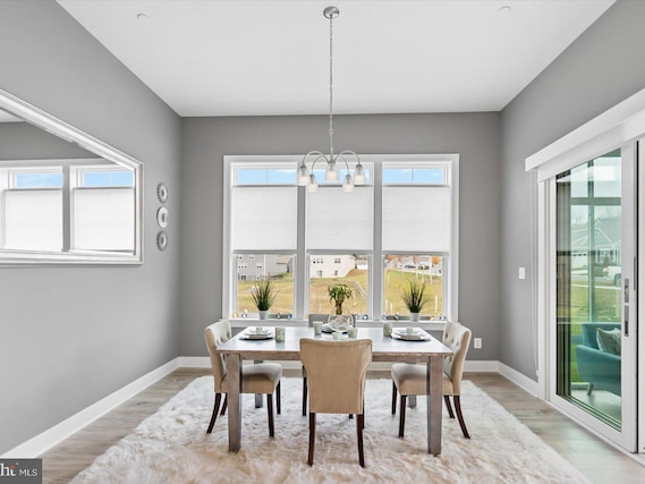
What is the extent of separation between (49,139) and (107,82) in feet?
3.05

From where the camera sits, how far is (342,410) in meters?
2.53

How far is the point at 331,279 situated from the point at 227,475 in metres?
2.75

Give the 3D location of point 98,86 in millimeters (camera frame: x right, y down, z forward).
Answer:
(-1839, -1273, 3283)

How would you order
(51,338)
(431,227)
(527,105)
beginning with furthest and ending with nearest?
(431,227) → (527,105) → (51,338)

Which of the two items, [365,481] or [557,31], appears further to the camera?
[557,31]

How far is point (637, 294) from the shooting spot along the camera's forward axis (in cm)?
264

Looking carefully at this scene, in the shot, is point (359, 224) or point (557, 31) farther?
point (359, 224)

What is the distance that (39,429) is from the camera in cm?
267

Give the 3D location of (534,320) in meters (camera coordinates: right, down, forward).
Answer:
(2.08, 0.77, 3.88)

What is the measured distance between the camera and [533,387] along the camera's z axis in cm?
384

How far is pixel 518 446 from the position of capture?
2761mm

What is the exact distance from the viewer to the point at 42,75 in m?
2.69

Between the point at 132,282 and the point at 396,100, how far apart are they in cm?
331

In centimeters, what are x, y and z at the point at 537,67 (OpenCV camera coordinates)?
(198, -160, 364)

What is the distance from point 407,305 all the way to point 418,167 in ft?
5.51

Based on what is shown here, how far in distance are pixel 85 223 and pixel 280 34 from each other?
6.95ft

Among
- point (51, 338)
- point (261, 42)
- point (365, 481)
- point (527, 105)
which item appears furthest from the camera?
point (527, 105)

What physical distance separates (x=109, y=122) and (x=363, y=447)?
3.28 metres

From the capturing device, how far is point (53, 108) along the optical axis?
2793 millimetres

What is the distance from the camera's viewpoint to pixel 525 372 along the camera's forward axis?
13.2 feet

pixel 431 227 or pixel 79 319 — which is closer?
pixel 79 319

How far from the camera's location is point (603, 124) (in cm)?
275
